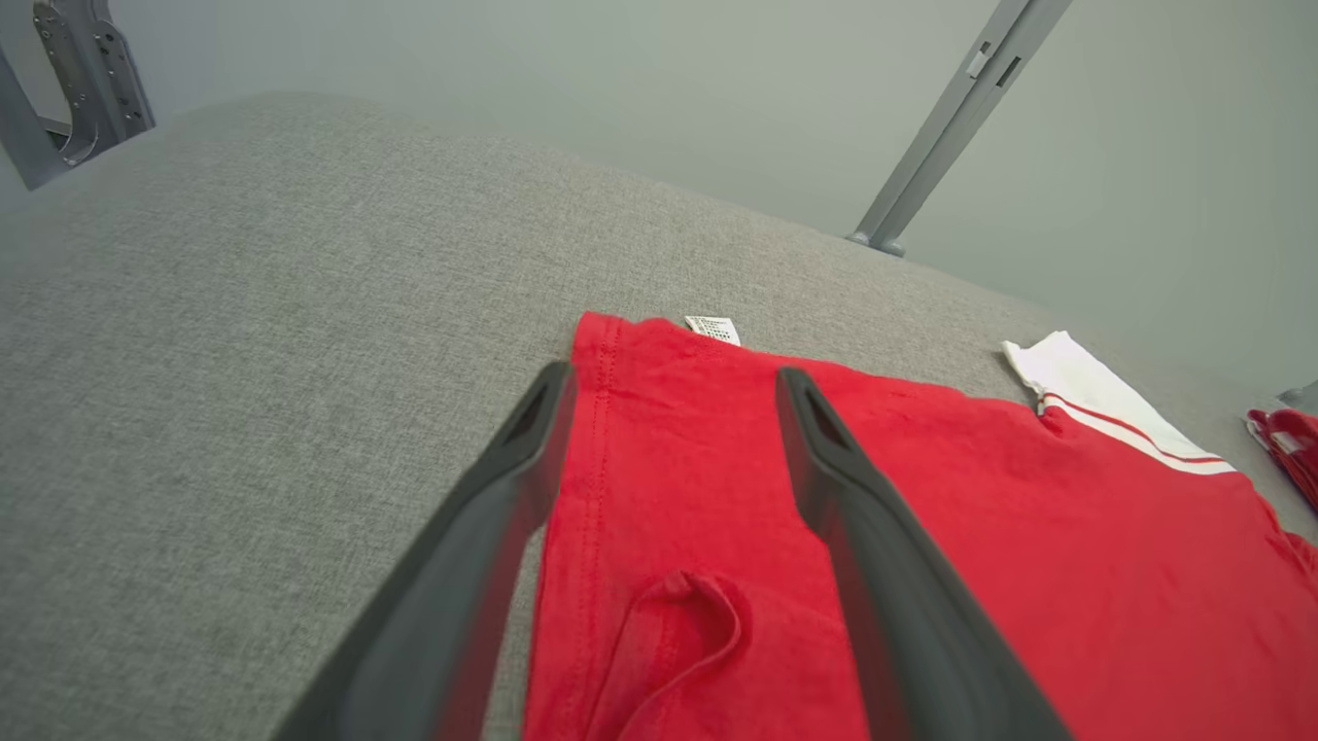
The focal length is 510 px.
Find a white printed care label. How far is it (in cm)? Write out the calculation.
Pixel: (716, 327)
Edge pixels: (685, 317), (736, 333)
Size in the image = √((736 − 685)² + (333 − 317)²) = 53 px
True size ≈ 2.6 cm
Distance = focal length × true size ÷ size in the image = 510 × 2.6 ÷ 53 = 25.0 cm
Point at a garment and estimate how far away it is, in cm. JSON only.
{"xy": [1133, 567], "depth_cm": 22.2}
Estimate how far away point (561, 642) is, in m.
0.14
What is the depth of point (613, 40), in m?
0.51
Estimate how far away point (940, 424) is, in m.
0.24
